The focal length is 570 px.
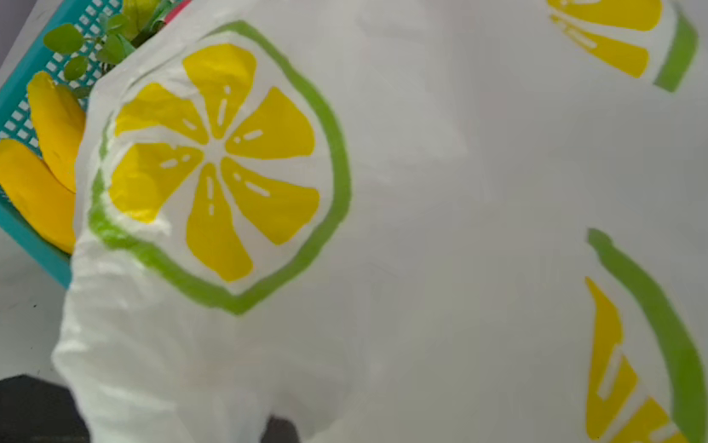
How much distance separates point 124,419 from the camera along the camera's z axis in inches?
3.38

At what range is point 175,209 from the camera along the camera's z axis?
0.389ft

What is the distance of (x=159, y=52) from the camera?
5.80 inches

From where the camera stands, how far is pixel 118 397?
89mm

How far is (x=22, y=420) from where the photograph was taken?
0.16 m

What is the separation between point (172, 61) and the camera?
0.461 ft

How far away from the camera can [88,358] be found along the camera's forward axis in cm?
9.3

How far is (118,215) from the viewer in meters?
0.11
